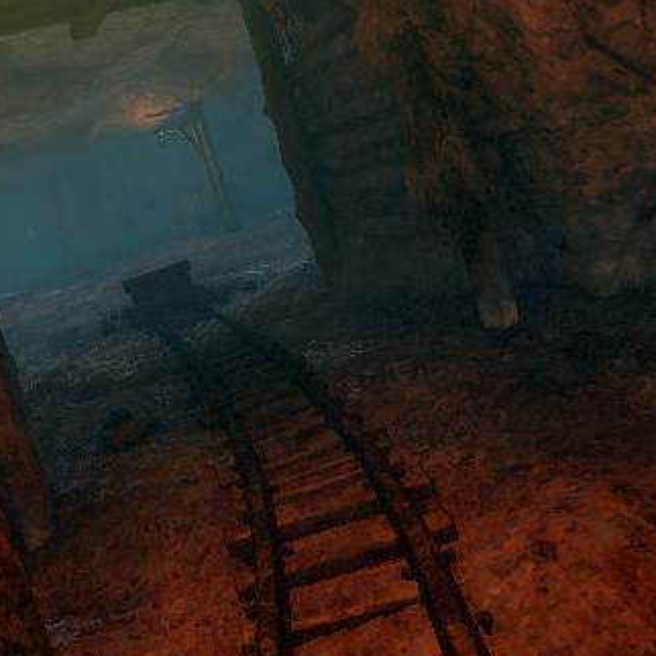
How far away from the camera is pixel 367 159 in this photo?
7.22m

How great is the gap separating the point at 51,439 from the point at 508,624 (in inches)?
193

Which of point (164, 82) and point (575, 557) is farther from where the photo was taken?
point (164, 82)

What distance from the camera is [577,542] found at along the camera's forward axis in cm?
302

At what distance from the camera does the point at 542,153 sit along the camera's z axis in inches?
229

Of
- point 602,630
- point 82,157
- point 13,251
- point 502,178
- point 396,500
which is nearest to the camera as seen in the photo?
point 602,630

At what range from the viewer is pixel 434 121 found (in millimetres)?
5723

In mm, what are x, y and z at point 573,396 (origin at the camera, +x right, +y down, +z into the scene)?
(1558, 393, 4750)

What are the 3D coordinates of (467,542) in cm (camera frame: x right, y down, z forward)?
(61, 96, 340)

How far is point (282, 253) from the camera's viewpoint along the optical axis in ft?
45.8

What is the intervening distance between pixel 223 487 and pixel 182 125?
19.0m

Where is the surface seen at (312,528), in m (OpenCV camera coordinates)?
(-0.12, 1.07, 3.86)

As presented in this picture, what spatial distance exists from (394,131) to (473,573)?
467cm

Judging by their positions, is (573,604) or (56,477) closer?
(573,604)

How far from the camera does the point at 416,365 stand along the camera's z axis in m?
5.50

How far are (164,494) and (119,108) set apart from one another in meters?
18.2

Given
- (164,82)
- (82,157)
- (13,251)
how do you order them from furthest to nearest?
1. (13,251)
2. (82,157)
3. (164,82)

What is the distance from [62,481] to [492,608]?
3526 mm

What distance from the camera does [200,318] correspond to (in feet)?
32.0

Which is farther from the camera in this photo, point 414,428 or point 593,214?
point 593,214

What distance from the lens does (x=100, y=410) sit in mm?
6801

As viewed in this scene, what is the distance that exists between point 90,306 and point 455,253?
10.1 meters

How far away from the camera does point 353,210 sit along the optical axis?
798cm
